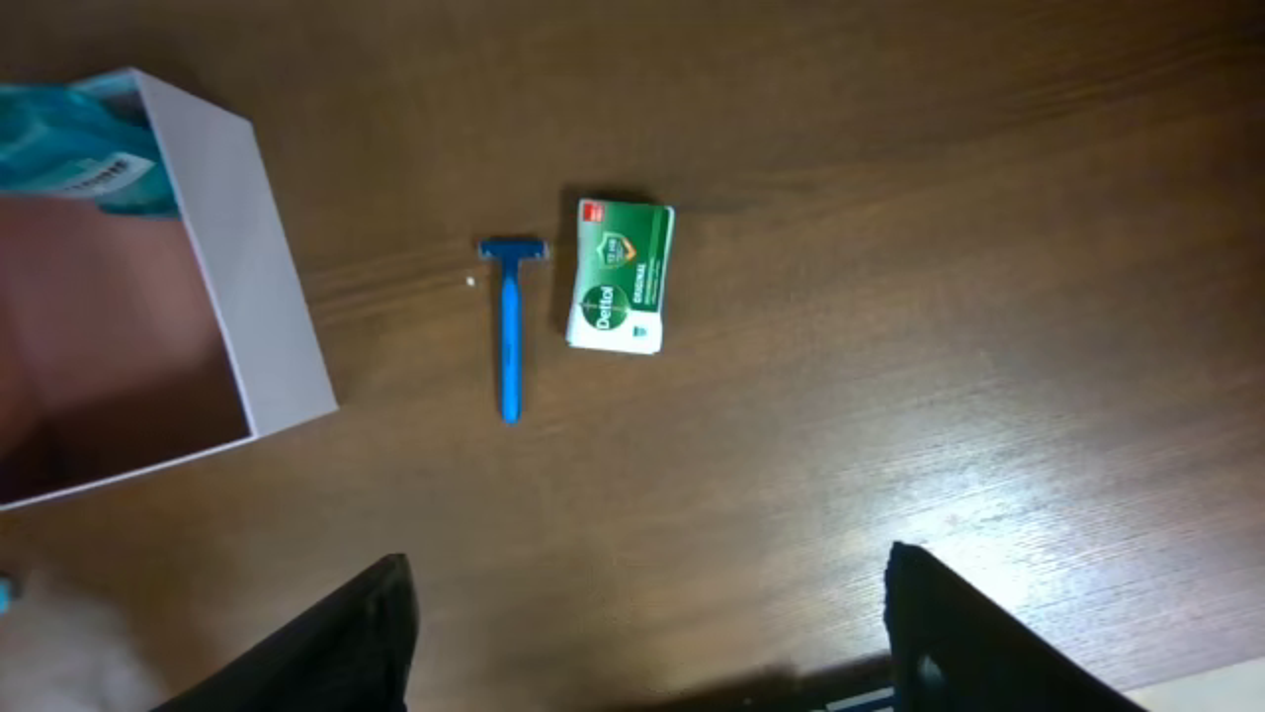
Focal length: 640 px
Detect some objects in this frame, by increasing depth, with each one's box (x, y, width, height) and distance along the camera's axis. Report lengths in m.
green soap box: [567, 198, 107, 156], 0.376 m
blue razor: [480, 239, 68, 186], 0.396 m
white open box: [0, 69, 336, 441], 0.416 m

